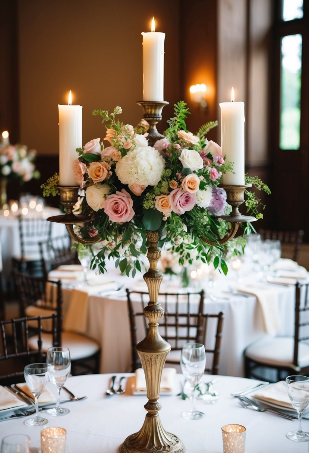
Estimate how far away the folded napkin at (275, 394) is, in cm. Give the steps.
Opposite edges: (251, 395), (288, 395)
Actual span ≈ 12.1 cm
Span in pixels = 288 - 251 = 37 px
Focal length ≈ 540 px
Distance from the camera = focal length * actual span / span in pixels = 540 * 12.1 / 37 = 176.6 cm
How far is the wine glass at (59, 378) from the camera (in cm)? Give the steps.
Opposite edges: (58, 346), (58, 416)
Actual span ≈ 22.6 cm
Span in pixels = 416 - 346 = 70 px
Distance from the camera = focal length * actual span / span in pixels = 540 * 22.6 / 70 = 174.3 cm
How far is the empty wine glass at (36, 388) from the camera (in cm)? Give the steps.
Opposite edges: (36, 363), (37, 426)
Actual span ≈ 19.2 cm
Span in pixels = sqrt((37 - 36)^2 + (426 - 363)^2) = 63 px
Distance from the camera = focal length * actual span / span in pixels = 540 * 19.2 / 63 = 164.6 cm
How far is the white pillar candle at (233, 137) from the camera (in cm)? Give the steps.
Opposite edges: (232, 88), (232, 185)
Actual span ≈ 25.0 cm
Span in pixels = 185 - 88 = 97 px
Distance from the camera = focal length * actual span / span in pixels = 540 * 25.0 / 97 = 139.2 cm
